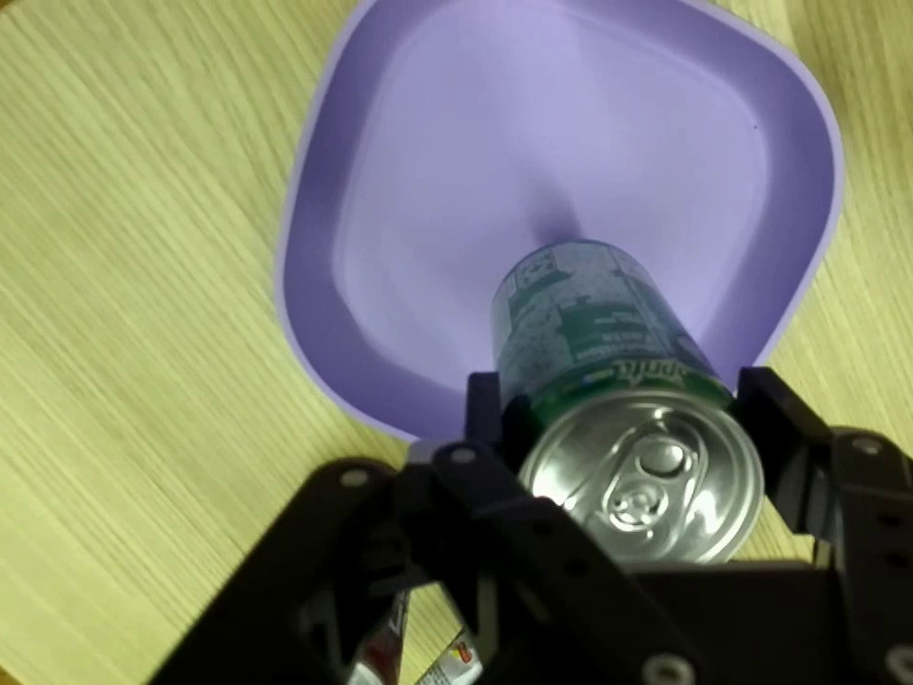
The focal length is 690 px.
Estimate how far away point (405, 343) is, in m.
0.293
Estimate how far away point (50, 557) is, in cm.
34.0
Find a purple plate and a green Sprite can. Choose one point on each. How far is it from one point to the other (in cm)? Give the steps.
Purple plate: at (532, 122), depth ≈ 25.6 cm
Green Sprite can: at (642, 459), depth ≈ 14.6 cm
Difference across the image ≈ 10.6 cm
Depth difference = 25.6 − 14.6 = 11.0 cm
Total distance = √(difference across the image² + depth difference²) = √(10.6² + 11.0²) = 15.3 cm
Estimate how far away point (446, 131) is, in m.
0.257
